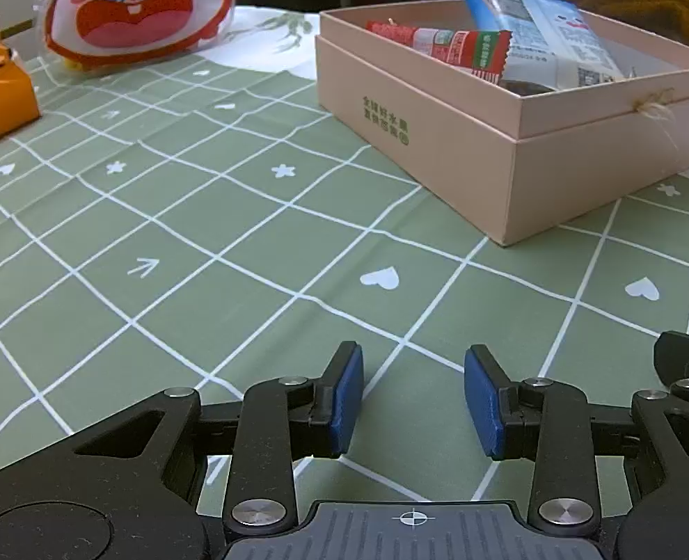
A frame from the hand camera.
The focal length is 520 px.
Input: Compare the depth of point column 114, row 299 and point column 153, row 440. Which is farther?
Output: Point column 114, row 299.
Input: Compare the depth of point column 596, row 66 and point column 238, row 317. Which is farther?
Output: Point column 596, row 66.
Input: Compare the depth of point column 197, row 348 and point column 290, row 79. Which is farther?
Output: Point column 290, row 79.
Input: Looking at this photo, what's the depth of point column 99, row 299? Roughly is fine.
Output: 21 cm.
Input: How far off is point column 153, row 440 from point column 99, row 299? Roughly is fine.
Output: 15 cm.
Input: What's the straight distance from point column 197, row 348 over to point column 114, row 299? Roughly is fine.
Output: 5 cm.
